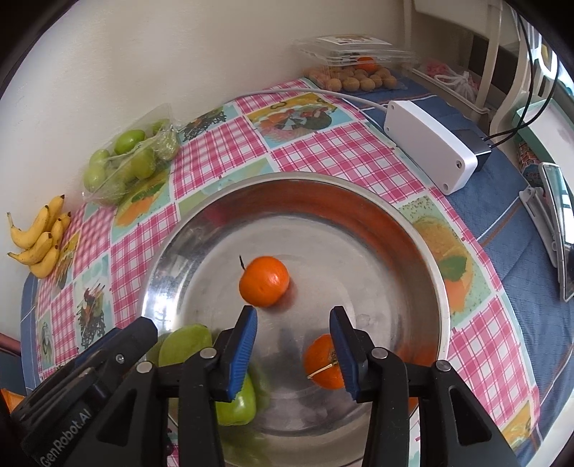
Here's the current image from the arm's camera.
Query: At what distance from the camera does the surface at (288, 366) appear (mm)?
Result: 148
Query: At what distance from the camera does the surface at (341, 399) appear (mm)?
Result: 131
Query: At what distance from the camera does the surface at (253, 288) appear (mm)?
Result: 153
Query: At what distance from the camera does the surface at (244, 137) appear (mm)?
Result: 256
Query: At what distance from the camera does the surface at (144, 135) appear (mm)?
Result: 266
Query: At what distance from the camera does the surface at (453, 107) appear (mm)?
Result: 239
